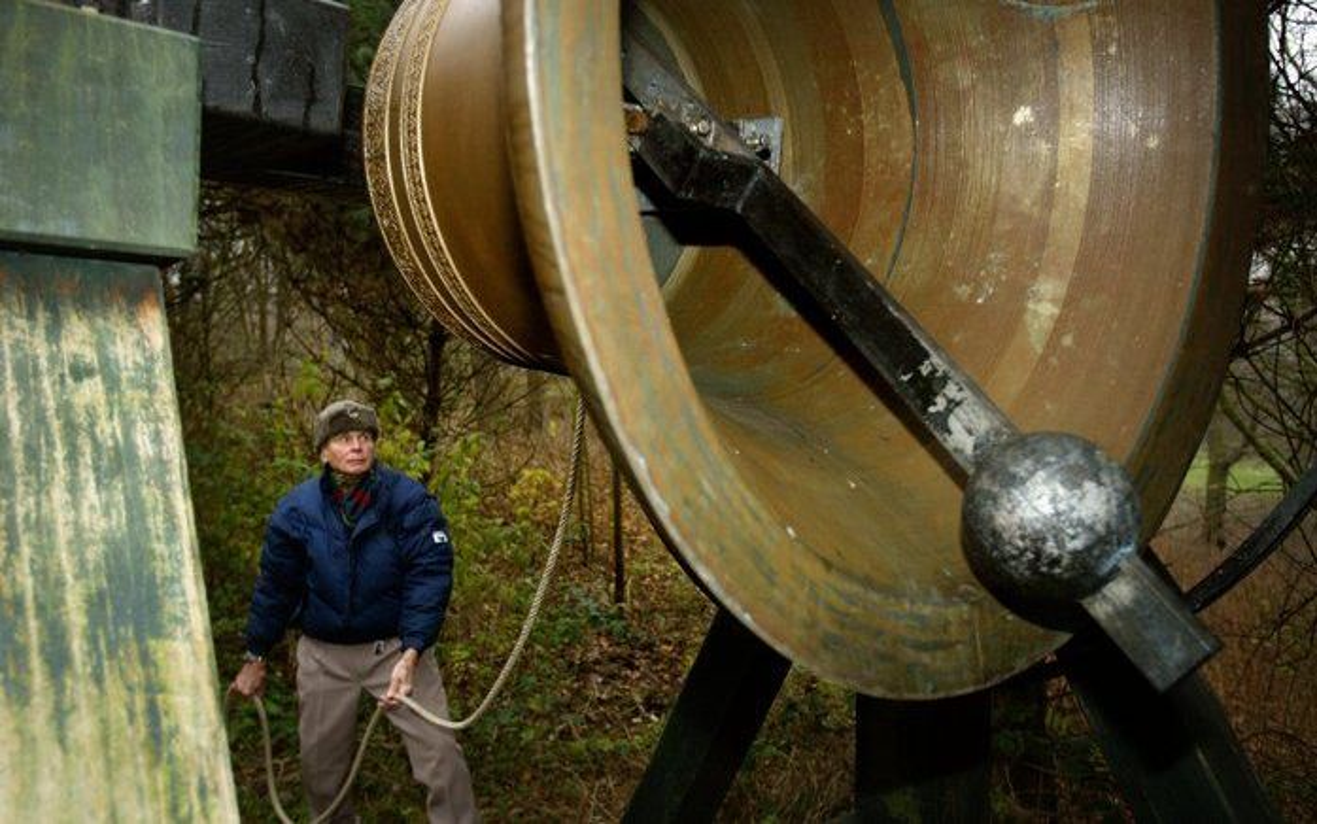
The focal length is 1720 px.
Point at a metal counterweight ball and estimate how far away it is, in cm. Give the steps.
Position in the image: (1049, 516)
Edges: (962, 520), (1138, 515)
Size in pixels = √((1138 − 962)² + (520 − 515)²) = 176 px
Physical size ≈ 28.5 cm
Depth = focal length × physical size / size in pixels = 1720 × 28.5 / 176 = 278.5 cm
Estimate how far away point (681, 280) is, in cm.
363.4
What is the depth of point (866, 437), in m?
3.319
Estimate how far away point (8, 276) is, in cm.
291.3
